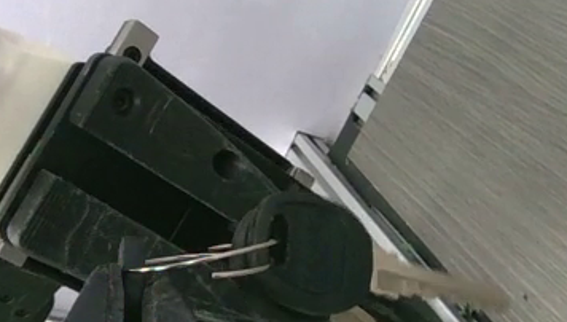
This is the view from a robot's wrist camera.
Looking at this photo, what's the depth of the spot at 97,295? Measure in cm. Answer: 11.9
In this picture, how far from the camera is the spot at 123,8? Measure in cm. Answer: 61.4
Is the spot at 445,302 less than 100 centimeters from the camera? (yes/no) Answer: yes
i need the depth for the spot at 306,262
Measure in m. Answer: 0.180
